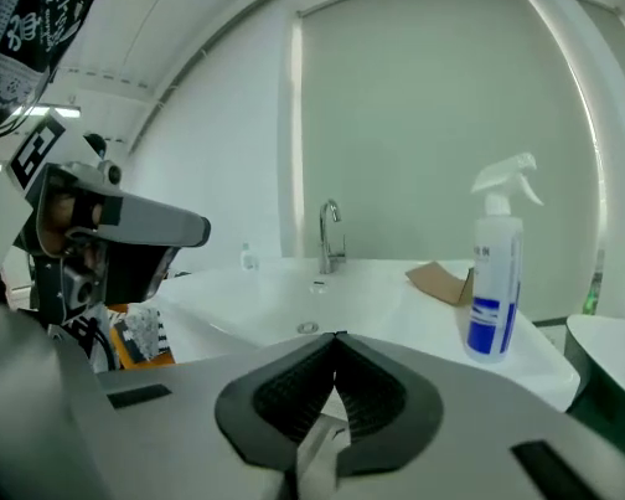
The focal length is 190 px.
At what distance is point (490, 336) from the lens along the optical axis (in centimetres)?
14.8

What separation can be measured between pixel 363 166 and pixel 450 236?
1.687 ft

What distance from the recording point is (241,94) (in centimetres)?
93.2

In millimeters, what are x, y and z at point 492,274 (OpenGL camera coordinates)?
(197, -31, -146)

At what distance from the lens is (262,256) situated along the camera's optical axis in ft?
3.09

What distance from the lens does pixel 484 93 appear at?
0.45 m

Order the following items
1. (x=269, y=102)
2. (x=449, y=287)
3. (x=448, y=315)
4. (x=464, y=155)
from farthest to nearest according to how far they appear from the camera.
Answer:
(x=269, y=102) > (x=464, y=155) > (x=449, y=287) > (x=448, y=315)

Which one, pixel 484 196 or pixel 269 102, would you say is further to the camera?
pixel 269 102

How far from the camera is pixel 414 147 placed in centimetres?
67.2

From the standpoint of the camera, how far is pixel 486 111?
1.541ft

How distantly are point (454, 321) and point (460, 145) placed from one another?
2.511 feet

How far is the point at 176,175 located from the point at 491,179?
2.04 meters

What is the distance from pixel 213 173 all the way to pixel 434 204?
1.30 meters

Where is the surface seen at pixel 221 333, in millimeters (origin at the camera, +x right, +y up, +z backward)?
(-168, -151, -314)

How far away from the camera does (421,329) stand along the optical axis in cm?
27.6

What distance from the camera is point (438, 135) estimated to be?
61.1cm

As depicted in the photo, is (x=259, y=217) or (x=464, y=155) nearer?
(x=464, y=155)
